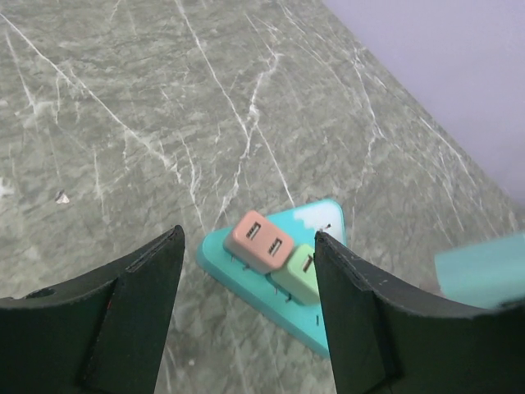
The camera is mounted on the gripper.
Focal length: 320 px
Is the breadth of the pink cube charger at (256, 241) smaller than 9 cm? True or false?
true
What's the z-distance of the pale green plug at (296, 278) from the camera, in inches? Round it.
8 in
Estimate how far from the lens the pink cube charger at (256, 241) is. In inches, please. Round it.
8 in
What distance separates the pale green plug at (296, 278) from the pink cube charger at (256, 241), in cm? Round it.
4 cm
